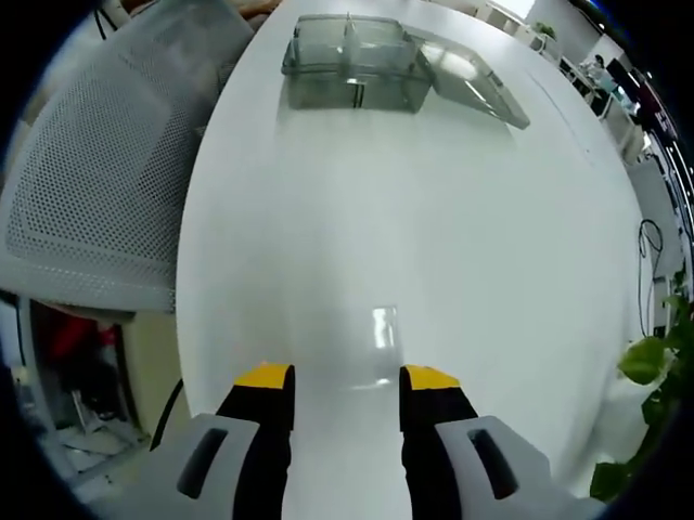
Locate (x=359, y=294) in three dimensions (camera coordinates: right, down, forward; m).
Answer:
(0.007, 0.017, 0.132)

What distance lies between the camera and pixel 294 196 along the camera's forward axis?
14.1 cm

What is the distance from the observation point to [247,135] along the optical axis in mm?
150

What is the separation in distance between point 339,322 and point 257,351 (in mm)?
52

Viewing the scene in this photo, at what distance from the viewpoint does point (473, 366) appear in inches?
4.96

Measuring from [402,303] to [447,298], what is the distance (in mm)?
30

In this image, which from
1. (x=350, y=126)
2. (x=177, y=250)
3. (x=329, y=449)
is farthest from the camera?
(x=350, y=126)

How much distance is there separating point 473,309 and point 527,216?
0.11 metres

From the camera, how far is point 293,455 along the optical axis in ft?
0.35

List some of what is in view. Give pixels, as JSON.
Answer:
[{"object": "box", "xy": [357, 65]}, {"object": "mesh chair", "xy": [97, 163]}]

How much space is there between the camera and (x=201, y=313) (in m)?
0.12

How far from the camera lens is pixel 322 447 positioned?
0.11 meters

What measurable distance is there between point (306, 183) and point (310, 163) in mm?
17

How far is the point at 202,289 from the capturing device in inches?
4.94

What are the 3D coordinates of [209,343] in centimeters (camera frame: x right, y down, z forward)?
(-8.6, 4.9, 11.9)

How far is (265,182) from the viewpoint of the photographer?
142 mm

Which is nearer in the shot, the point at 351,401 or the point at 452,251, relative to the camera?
the point at 351,401

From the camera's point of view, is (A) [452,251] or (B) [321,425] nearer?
(B) [321,425]
